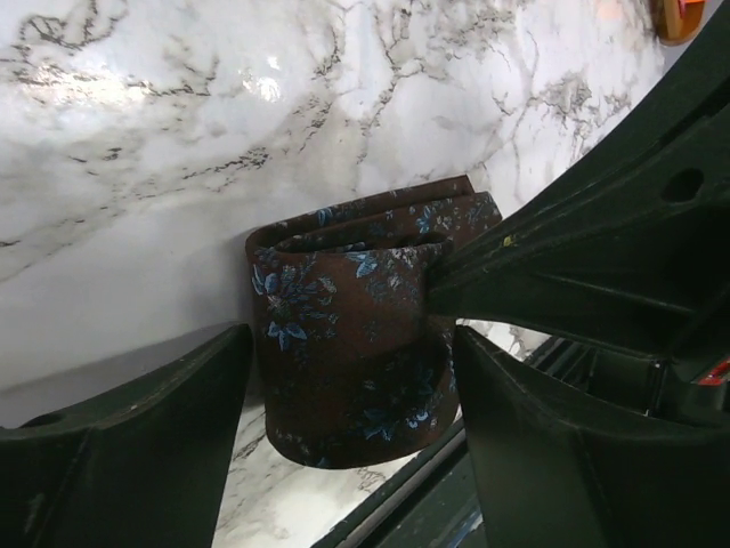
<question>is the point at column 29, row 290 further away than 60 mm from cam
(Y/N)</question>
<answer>Y.</answer>
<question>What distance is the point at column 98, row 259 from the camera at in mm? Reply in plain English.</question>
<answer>From the lens, the point at column 98, row 259 is about 118 mm away.</answer>
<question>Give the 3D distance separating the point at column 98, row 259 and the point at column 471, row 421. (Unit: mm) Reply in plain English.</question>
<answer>From the point at column 98, row 259 to the point at column 471, row 421 it is 107 mm.</answer>
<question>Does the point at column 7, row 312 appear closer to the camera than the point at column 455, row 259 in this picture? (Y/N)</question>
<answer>Y.</answer>
